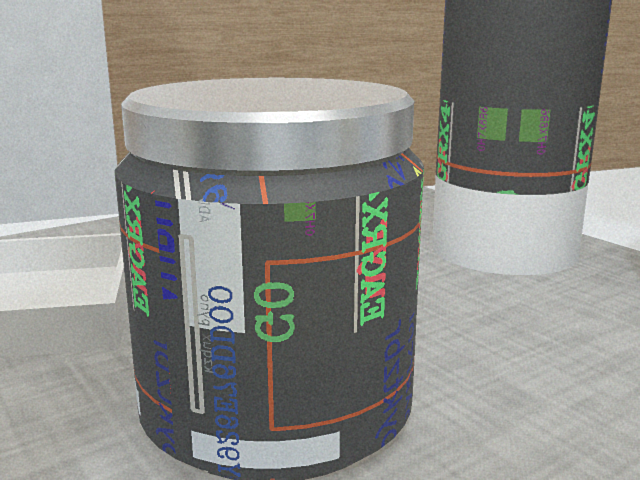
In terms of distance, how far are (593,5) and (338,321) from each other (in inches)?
8.29

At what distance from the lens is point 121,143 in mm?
2574

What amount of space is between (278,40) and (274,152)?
8.307 feet

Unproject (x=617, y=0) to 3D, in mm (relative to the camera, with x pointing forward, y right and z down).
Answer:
(2830, 1210, -974)

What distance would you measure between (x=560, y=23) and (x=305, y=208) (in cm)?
19.4

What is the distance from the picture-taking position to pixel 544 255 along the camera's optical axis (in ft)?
1.096

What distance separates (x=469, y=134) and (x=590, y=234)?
11.8 centimetres

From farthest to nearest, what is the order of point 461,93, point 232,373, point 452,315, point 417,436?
point 461,93
point 452,315
point 417,436
point 232,373

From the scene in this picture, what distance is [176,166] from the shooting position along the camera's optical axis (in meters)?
0.166

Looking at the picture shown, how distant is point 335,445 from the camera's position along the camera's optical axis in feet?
0.606

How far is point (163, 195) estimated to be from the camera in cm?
16.6

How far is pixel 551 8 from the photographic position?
296 millimetres

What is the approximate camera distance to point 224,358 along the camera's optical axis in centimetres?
17.3

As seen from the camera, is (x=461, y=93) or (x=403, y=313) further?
(x=461, y=93)

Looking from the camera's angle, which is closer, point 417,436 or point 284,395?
point 284,395

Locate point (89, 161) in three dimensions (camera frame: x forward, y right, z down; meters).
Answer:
(1.280, -0.424, -0.144)

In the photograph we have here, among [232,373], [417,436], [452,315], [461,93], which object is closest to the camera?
[232,373]

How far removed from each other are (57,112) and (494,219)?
108.1 cm

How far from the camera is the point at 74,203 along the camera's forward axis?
4.246ft

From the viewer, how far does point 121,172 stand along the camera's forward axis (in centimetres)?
18.3

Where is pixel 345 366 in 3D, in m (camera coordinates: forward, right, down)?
(0.179, 0.007, 0.032)

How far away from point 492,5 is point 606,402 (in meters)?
0.174

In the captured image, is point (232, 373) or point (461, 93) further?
point (461, 93)
